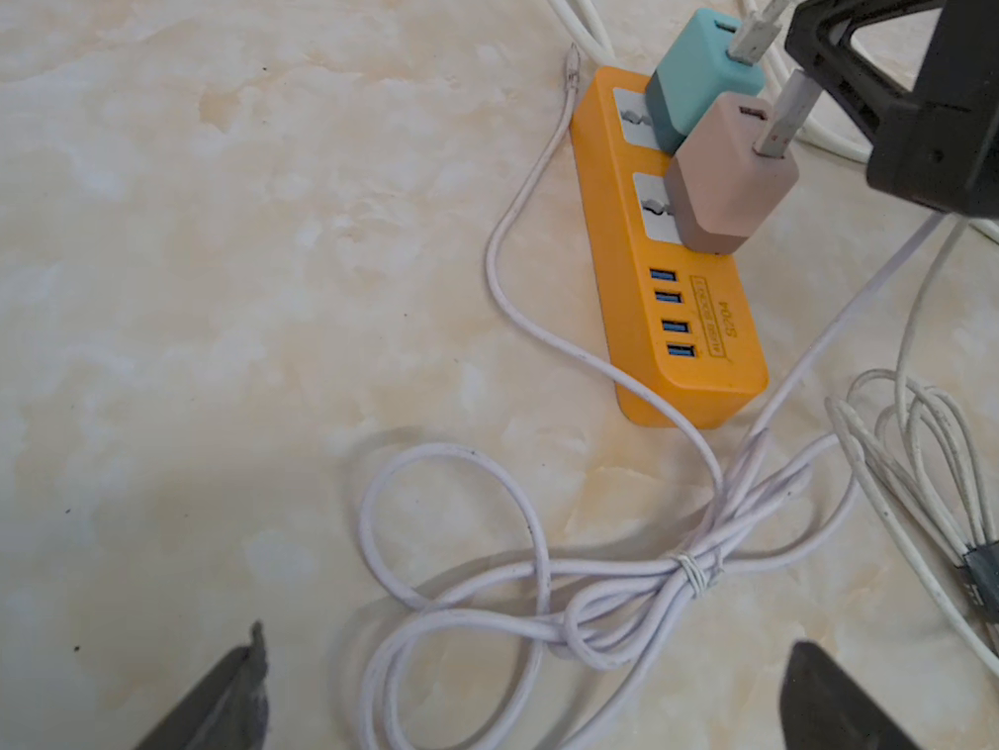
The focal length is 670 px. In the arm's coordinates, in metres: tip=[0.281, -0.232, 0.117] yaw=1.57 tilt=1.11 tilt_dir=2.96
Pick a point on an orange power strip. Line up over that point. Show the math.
Orange power strip: at (680, 328)
Spot straight below the gripper: (395, 742)
Gap right in the image ≈ 0.085 m
Gap up in the image ≈ 0.121 m
Image right, in the arm's axes = (cos(yaw), sin(yaw)) = (cos(1.57), sin(1.57)) = (0.001, 1.000)
Image up, in the arm's axes = (-sin(yaw), cos(yaw)) = (-1.000, 0.001)
Move = gap right · image right + gap up · image up = 0.085 · (0.001, 1.000) + 0.121 · (-1.000, 0.001) = (-0.121, 0.085) m
New position = tip + move = (0.281, -0.232) + (-0.121, 0.085) = (0.160, -0.147) m
Length of the move = √((-0.121)² + 0.085²) = 0.148 m
Lined up before moving (within 0.02 m)? 0.148 ≥ 0.02, so no
